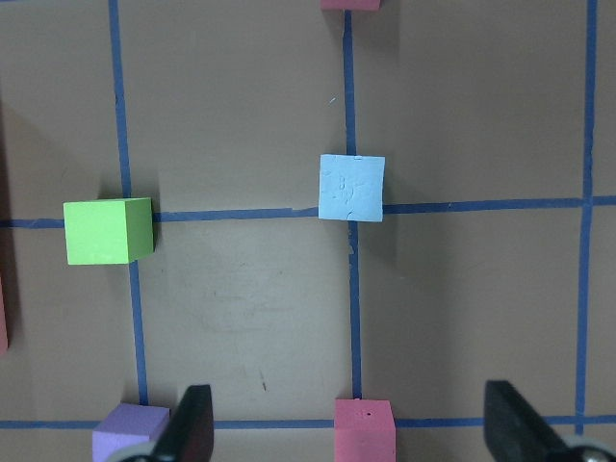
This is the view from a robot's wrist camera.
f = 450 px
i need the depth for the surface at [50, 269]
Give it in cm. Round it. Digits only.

49

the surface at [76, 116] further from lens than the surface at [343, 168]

yes

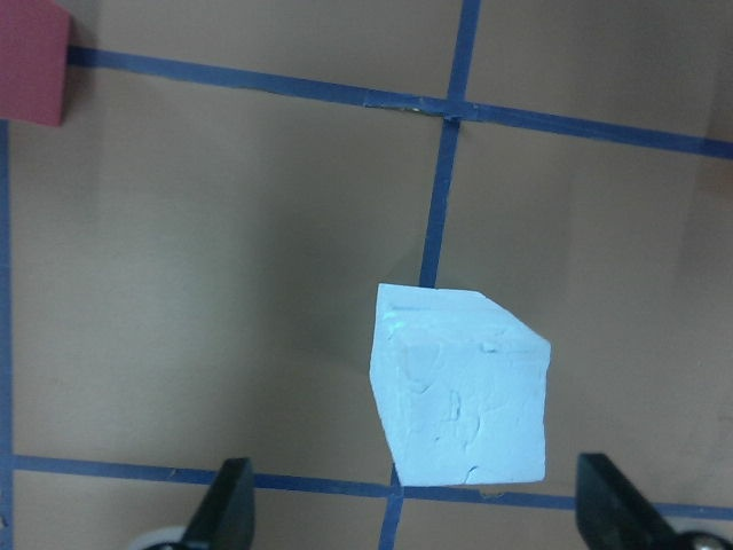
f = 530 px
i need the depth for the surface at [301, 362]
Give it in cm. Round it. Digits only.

34

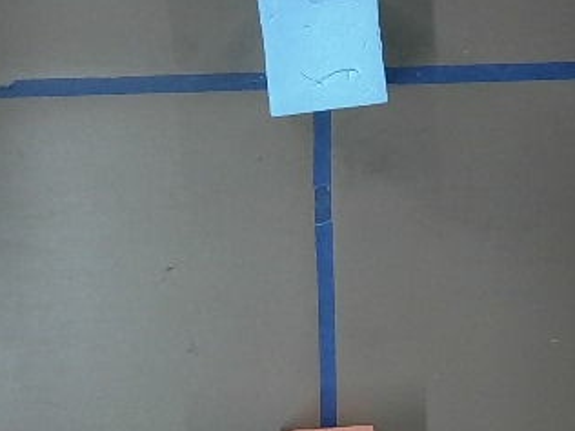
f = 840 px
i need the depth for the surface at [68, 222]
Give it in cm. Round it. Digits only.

50

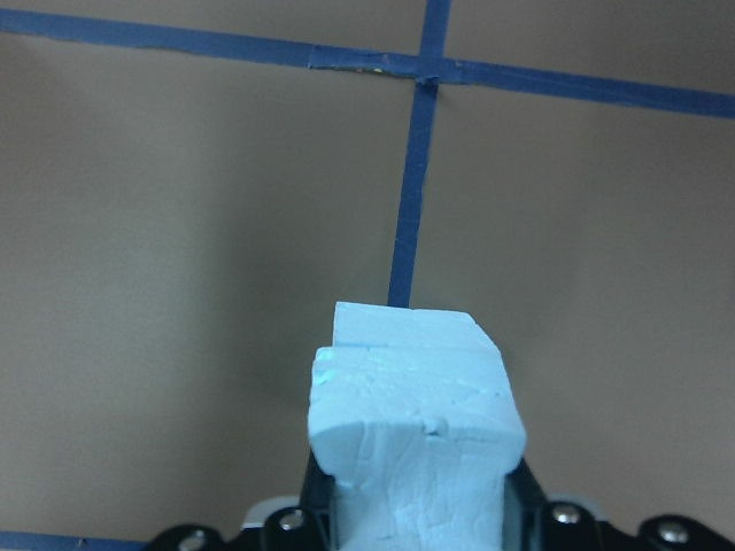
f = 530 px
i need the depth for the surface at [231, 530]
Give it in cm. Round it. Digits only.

10

